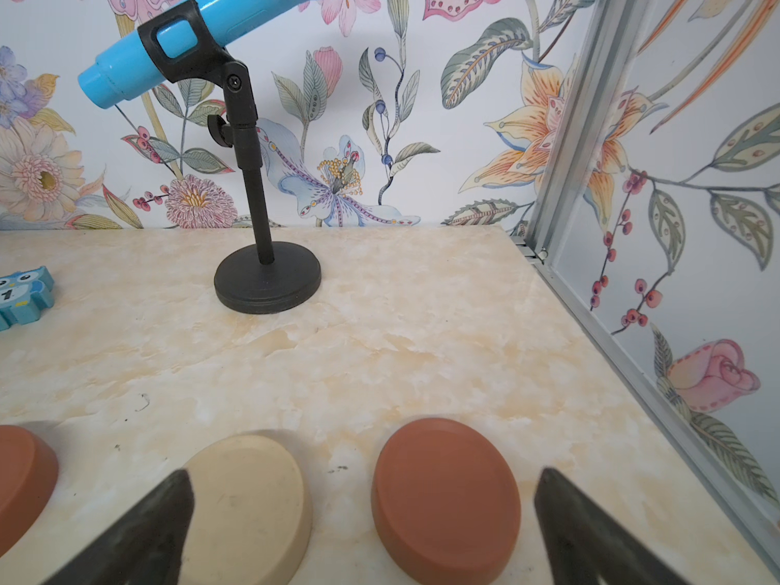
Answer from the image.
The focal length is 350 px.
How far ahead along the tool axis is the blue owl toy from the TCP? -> 220 millimetres.
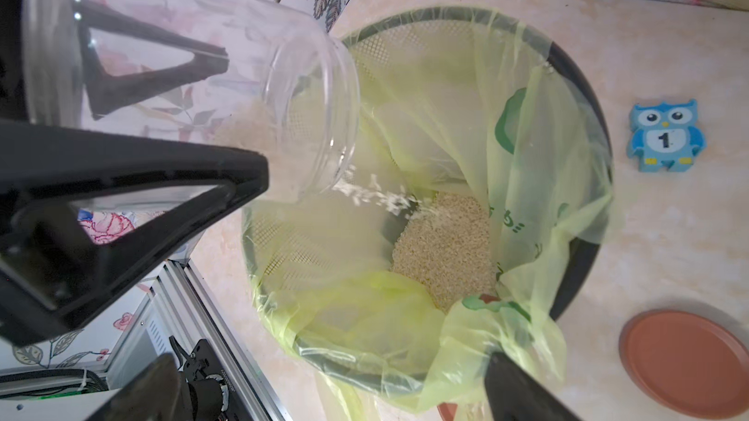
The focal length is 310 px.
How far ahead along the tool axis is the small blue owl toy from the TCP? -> 251 millimetres.
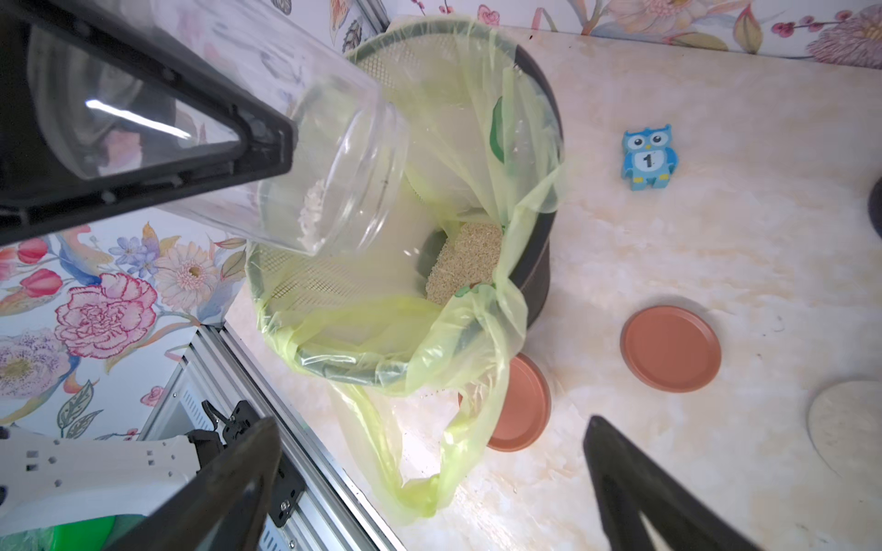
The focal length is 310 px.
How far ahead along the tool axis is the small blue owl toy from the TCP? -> 318 millimetres.
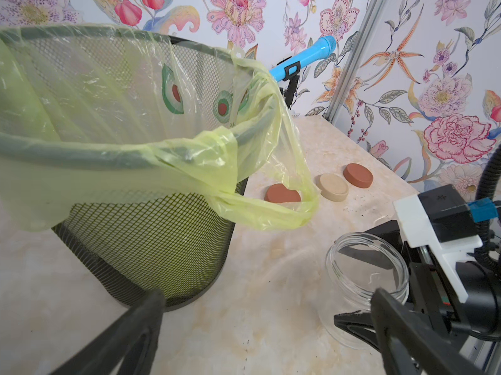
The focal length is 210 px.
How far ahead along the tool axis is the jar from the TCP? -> 110 millimetres.
